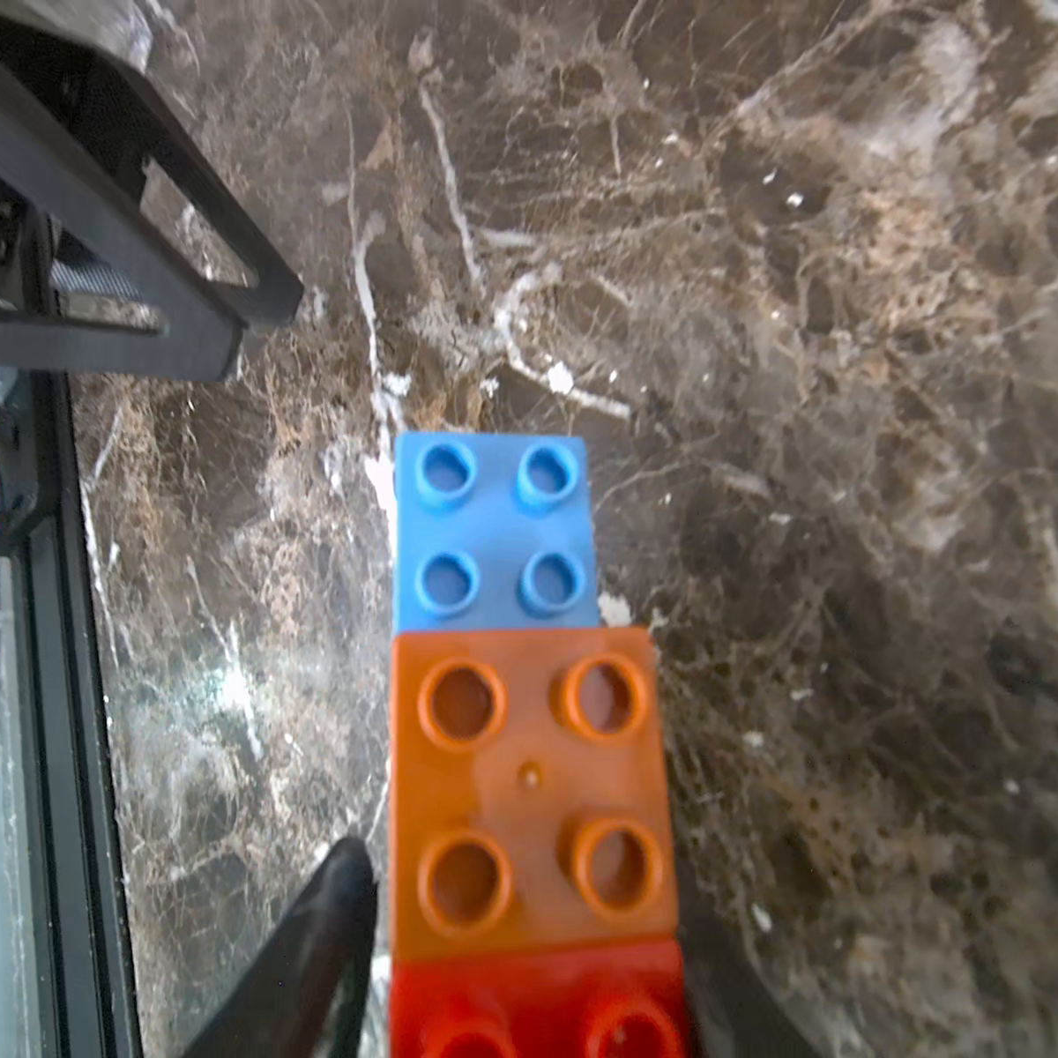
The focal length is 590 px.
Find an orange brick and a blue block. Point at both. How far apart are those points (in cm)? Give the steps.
Orange brick: at (529, 780), depth ≈ 6.5 cm
Blue block: at (494, 497), depth ≈ 8.6 cm
Offset in the image plane ≈ 3.0 cm
Depth offset = 8.6 − 6.5 = 2.1 cm
Distance = √(offset in the image plane² + depth offset²) = √(3.0² + 2.1²) = 3.7 cm
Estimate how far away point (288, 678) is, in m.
0.202
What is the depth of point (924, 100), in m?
0.136
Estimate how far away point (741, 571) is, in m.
0.139
